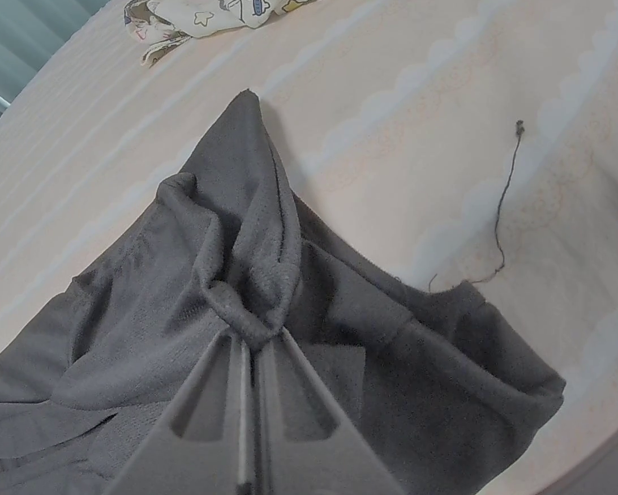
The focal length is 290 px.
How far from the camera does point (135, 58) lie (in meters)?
0.296

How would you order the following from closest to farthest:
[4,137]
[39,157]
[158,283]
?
[158,283]
[39,157]
[4,137]

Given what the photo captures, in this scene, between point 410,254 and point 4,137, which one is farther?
point 4,137

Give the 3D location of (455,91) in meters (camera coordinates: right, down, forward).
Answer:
(0.084, -0.080, 0.142)

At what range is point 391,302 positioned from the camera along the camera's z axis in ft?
0.366

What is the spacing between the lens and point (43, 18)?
683 millimetres

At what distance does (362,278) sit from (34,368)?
0.228 m

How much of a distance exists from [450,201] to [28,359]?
0.943 ft

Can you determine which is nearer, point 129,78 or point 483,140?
point 483,140

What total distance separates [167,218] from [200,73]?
15.5cm

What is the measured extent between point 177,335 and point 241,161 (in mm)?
92

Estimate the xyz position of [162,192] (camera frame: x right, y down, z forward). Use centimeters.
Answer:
(-8.5, -3.0, 15.6)

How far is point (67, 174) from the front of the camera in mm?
252

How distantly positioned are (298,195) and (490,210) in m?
0.093

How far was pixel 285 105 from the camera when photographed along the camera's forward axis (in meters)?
0.176

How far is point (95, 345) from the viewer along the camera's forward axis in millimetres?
150

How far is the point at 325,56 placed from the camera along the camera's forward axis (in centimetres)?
17.9

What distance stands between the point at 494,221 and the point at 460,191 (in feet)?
0.066

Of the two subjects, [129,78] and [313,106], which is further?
[129,78]

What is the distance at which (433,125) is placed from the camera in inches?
5.59

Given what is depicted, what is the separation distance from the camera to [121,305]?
6.10 inches

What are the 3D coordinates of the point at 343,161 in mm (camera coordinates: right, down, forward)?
(19, -44, 153)

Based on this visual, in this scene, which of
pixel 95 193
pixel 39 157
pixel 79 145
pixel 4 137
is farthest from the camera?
pixel 4 137
